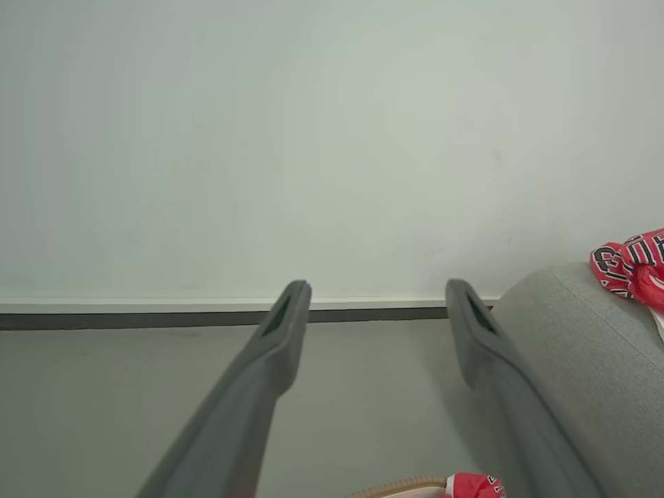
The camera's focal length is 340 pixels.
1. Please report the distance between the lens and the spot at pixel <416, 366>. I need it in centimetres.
71.6
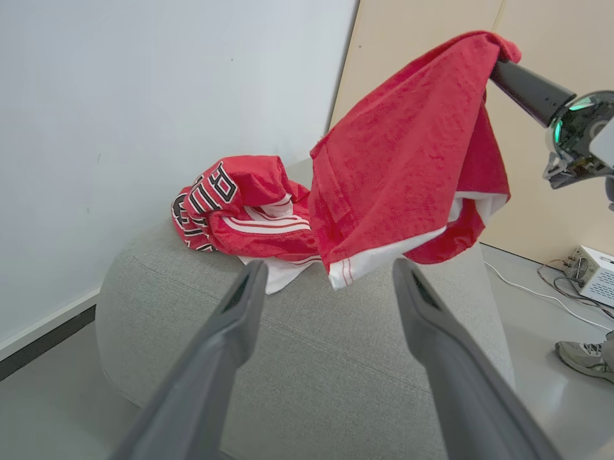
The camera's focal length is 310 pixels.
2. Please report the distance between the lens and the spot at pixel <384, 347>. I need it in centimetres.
33.5
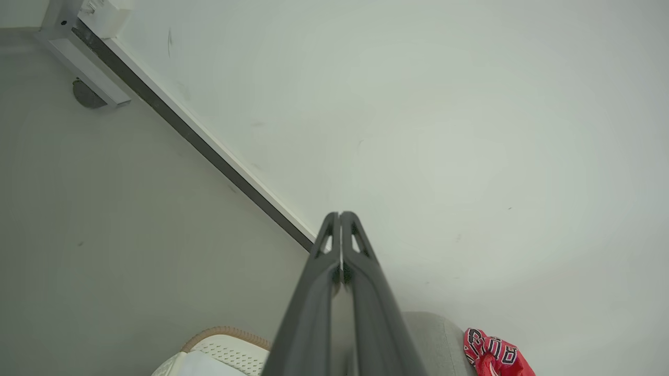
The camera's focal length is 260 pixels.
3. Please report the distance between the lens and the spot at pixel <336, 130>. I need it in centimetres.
64.4
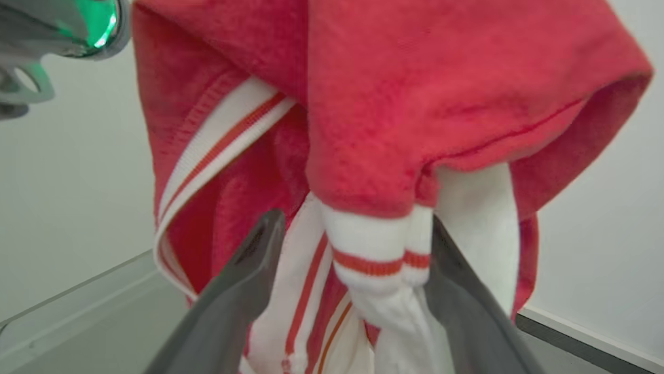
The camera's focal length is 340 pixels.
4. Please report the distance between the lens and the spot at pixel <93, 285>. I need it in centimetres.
70.3
